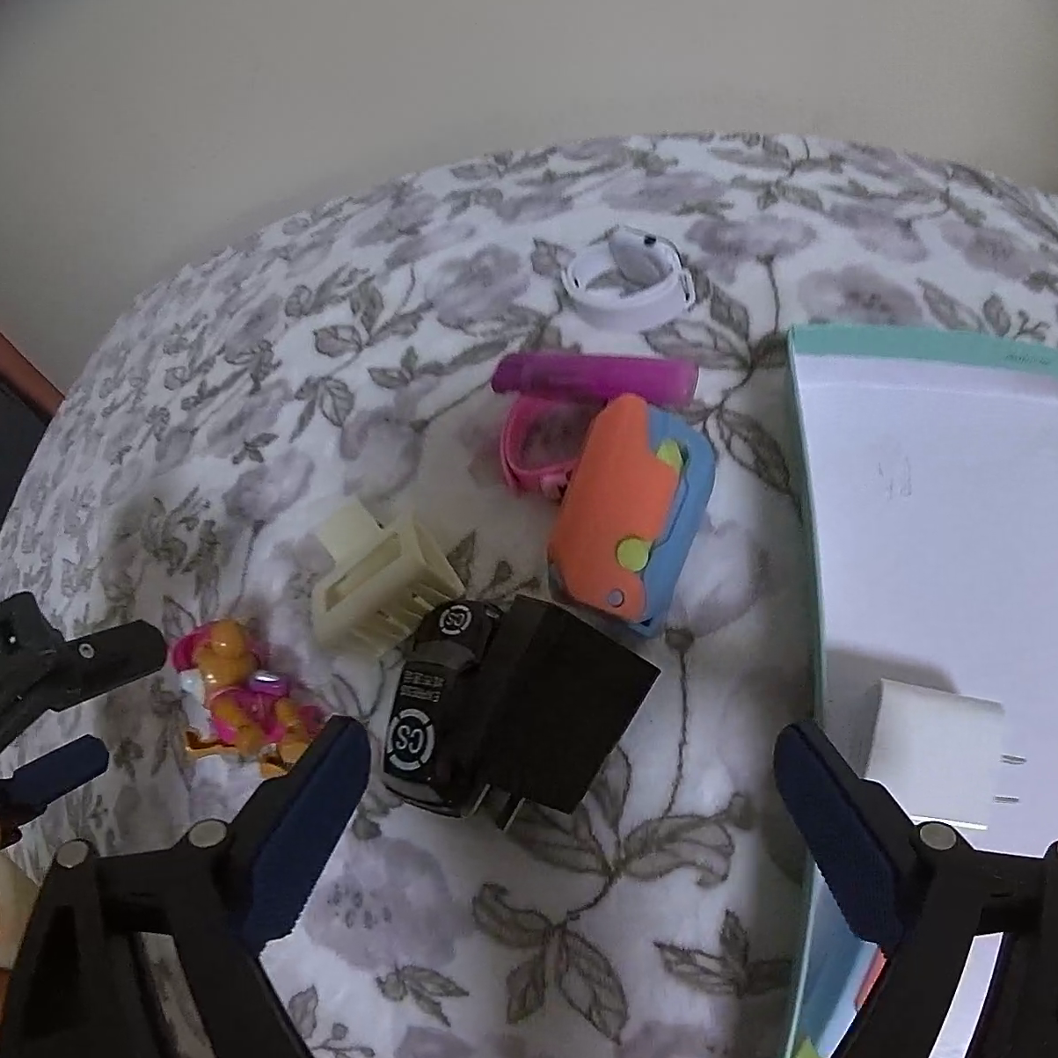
If every pixel's x is replaced by the image width minus x, which side of the white charger cube at 936,745 does the orange-and-blue chunky toy at 643,478 land on, right or left? Format: JSON
=> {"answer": "right"}
If you stood facing the lens, would the white charger cube at 936,745 be on your right compared to the orange-and-blue chunky toy at 643,478? Format: JSON
=> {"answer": "no"}
In a depth map where nearer surfaces are rendered brighter, which of the white charger cube at 936,745 or the orange-and-blue chunky toy at 643,478 would appear brighter? Format: JSON
=> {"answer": "the white charger cube"}
